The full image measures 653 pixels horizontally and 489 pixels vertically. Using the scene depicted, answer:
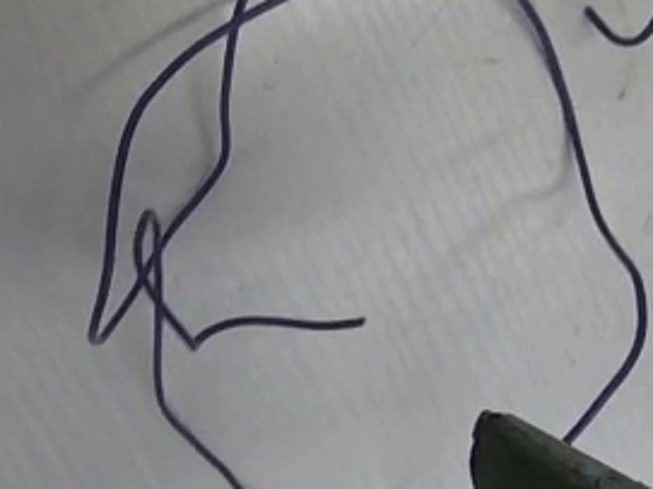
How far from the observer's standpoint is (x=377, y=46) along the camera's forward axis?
211 millimetres

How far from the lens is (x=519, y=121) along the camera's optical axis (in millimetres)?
222

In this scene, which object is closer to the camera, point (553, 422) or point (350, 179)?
point (350, 179)

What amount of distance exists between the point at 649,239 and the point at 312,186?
0.272 feet

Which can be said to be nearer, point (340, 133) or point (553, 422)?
point (340, 133)

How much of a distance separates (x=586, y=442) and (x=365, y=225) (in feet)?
0.278

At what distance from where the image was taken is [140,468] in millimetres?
229

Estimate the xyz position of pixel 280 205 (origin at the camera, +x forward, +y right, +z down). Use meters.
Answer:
(0.217, -0.011, -0.008)

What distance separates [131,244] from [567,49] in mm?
106

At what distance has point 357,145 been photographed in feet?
0.710

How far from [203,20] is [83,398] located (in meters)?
0.092

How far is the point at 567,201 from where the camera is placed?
23.0 cm

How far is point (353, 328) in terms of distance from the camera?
22.9 cm

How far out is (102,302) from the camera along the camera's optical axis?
0.215 m

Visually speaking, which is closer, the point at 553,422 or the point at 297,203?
the point at 297,203

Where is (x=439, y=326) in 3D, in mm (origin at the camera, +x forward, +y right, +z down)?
(233, 27, 20)

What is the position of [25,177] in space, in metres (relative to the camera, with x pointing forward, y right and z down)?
(0.204, -0.066, -0.015)

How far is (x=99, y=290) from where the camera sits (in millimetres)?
214

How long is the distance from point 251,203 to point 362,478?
0.078 m

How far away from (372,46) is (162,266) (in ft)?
0.219

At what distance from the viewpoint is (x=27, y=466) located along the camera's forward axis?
22.3 cm
